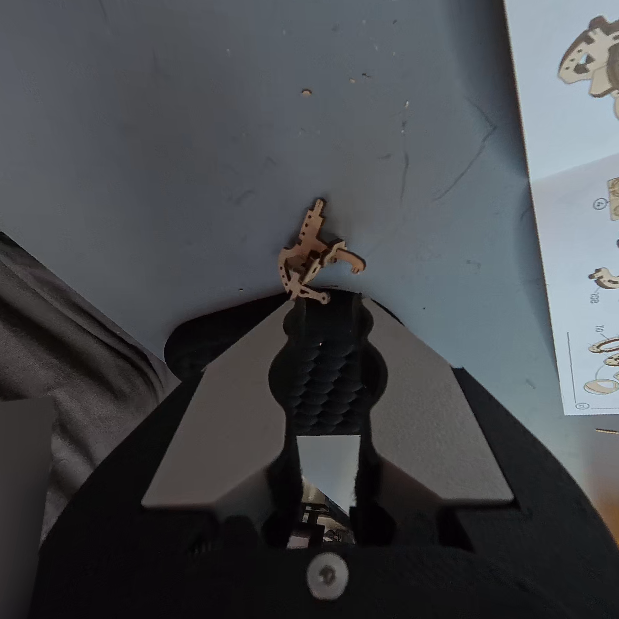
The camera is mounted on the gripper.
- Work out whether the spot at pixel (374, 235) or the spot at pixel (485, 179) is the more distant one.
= spot at pixel (374, 235)
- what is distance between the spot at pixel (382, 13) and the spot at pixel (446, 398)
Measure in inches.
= 4.2
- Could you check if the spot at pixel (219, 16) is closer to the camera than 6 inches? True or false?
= true
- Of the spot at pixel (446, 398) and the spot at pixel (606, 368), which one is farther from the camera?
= spot at pixel (606, 368)
